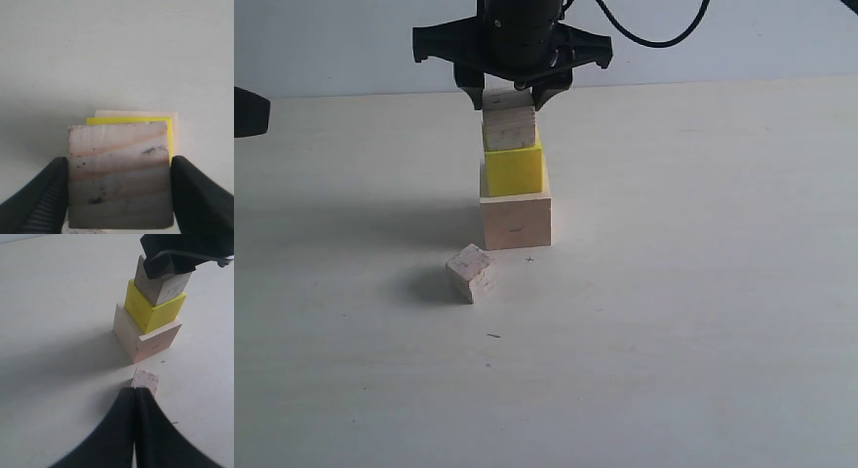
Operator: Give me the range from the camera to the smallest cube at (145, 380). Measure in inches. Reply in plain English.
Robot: Somewhere near 15.2 inches.
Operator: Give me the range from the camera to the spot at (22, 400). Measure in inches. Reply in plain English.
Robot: Somewhere near 15.8 inches.
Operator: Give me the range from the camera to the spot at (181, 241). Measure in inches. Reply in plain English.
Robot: Somewhere near 8.6 inches.
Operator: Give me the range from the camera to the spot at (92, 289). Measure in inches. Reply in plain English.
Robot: Somewhere near 20.3 inches.
